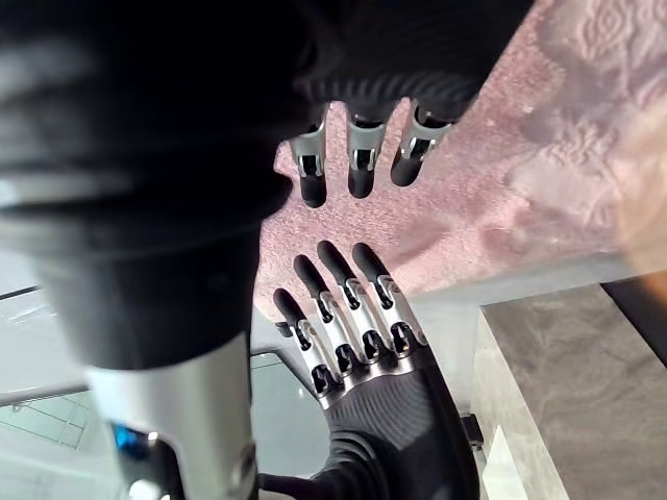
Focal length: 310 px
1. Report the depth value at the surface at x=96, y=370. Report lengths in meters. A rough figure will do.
0.05 m.
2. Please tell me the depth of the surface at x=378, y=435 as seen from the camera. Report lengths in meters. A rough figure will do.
0.18 m.
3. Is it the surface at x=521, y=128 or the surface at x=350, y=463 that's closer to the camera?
The surface at x=350, y=463.
